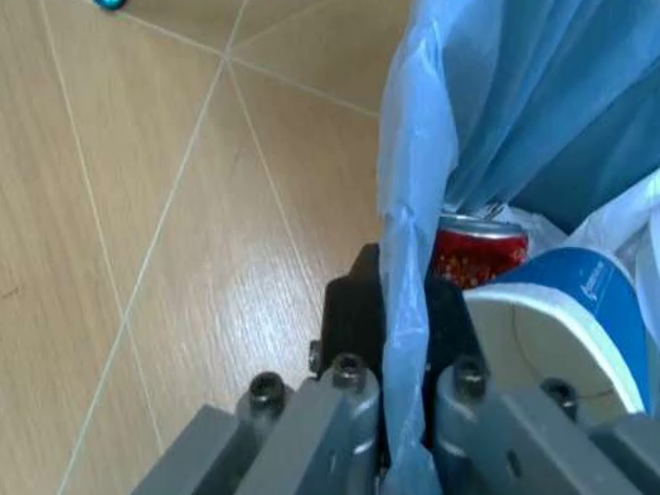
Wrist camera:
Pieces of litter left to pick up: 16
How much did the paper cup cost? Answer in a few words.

Can't tell from the photo.

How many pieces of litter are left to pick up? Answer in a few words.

16 pieces of litter

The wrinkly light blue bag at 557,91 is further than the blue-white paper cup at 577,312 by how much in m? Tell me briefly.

The wrinkly light blue bag at 557,91 is farther by 0.063 m.

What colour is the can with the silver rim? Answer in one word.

Red

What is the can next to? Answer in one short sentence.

The can is next to a paper cup.

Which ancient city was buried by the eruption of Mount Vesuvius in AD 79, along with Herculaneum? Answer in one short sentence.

Pompeii was buried by the eruption.

